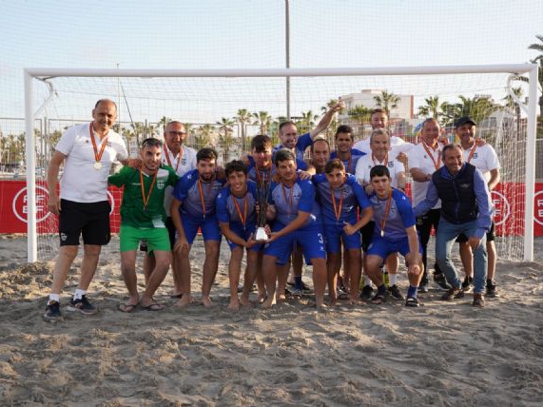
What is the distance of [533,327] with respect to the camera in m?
4.53

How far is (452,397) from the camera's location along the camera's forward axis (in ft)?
10.4

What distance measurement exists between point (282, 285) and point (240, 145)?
4.13m

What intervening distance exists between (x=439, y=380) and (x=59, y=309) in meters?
3.44

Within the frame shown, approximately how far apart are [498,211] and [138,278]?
626cm

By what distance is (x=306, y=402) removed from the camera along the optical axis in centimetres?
310

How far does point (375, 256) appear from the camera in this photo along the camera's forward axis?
555 cm

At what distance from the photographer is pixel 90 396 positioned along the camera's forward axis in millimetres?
3210

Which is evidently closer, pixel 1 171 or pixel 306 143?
pixel 306 143

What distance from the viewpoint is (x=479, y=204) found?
17.9ft

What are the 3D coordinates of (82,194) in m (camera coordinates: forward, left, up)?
(5.13, 1.76, 0.08)

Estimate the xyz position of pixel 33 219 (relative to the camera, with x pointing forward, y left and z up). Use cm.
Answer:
(766, 331, -22)

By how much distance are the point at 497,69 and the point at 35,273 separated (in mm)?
6620

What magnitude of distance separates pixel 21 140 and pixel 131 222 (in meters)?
7.94

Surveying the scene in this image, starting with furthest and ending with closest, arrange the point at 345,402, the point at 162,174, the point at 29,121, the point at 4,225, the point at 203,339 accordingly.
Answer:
the point at 4,225 > the point at 29,121 > the point at 162,174 > the point at 203,339 > the point at 345,402

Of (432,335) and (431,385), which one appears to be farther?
(432,335)

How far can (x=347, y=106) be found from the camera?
9288 mm

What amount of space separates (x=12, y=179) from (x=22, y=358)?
815 centimetres

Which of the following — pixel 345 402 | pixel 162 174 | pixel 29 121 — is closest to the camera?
pixel 345 402

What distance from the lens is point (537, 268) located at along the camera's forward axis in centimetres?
729

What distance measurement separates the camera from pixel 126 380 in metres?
3.43

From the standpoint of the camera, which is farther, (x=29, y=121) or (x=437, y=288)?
(x=29, y=121)

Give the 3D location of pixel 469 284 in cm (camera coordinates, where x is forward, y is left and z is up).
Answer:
(612, -220, -90)
